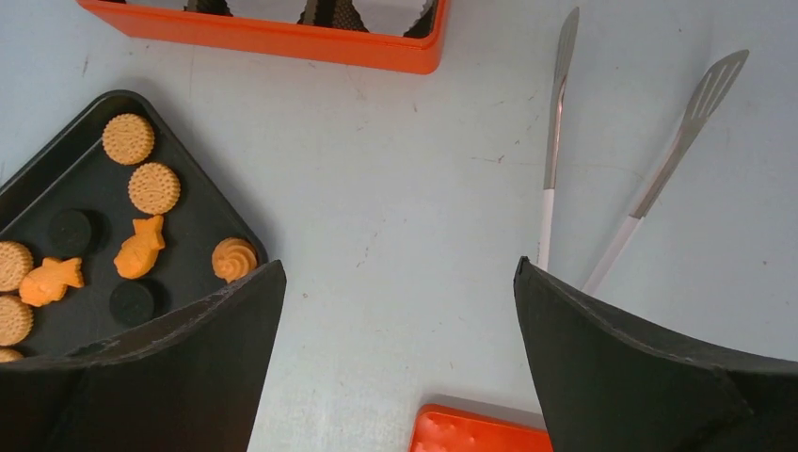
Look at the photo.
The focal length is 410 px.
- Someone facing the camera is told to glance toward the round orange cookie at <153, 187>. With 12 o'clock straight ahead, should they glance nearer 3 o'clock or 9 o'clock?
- 3 o'clock
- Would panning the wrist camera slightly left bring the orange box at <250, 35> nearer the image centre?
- Yes
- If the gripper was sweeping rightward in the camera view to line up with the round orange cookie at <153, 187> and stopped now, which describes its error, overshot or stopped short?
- Overshot
